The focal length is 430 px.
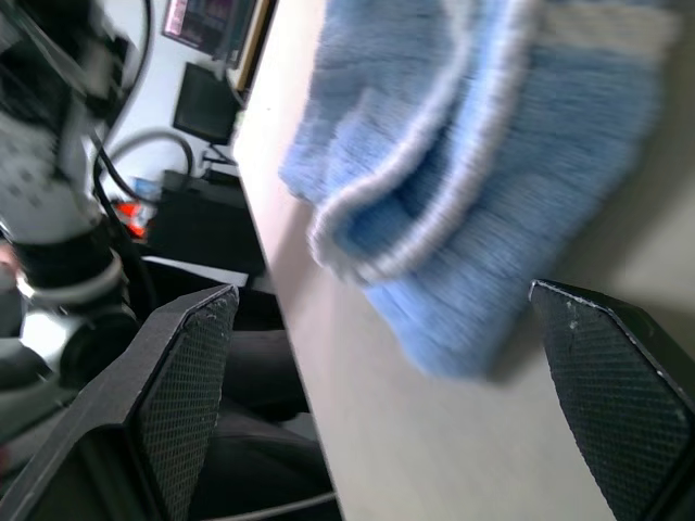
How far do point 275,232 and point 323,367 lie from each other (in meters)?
0.132

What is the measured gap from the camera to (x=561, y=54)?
84 millimetres

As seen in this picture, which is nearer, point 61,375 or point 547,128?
point 547,128

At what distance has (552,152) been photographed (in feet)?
0.292

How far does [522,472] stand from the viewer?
101 millimetres

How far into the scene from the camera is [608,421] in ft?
0.234

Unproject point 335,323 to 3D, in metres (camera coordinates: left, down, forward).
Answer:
(0.003, 0.032, 0.214)

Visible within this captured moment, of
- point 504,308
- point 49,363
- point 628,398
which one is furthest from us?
point 49,363

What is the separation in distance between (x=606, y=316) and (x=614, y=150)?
0.116ft

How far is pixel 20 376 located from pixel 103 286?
0.076m

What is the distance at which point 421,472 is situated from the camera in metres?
0.136

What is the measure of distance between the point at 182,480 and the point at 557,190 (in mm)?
90

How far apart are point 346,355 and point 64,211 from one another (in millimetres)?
192

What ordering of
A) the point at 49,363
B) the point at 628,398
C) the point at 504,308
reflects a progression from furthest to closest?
the point at 49,363 > the point at 504,308 > the point at 628,398

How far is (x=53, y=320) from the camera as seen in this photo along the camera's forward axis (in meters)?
0.286

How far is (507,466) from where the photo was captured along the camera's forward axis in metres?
0.105

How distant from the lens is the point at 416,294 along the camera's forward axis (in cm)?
11.4

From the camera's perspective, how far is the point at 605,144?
0.086m

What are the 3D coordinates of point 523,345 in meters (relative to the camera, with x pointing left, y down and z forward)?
(-0.044, 0.020, 0.102)

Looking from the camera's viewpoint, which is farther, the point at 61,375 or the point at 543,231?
the point at 61,375

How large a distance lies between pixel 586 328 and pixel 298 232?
218mm

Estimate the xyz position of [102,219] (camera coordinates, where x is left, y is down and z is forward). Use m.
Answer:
(0.163, -0.028, 0.291)

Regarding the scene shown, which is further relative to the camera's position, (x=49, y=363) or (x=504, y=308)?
(x=49, y=363)
